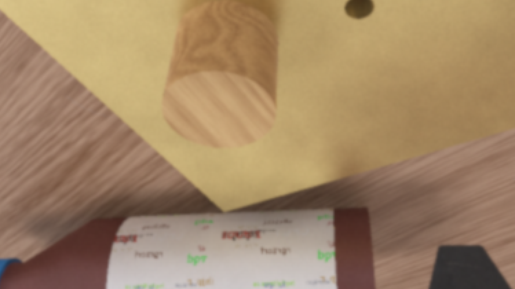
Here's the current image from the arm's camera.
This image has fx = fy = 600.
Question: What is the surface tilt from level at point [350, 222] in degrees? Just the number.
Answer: 66

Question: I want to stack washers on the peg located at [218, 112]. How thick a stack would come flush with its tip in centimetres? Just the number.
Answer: 2.9

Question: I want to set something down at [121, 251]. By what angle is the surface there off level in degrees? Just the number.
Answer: 89

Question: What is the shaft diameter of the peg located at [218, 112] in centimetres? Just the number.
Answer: 3.1

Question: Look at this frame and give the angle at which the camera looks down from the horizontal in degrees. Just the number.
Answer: 39

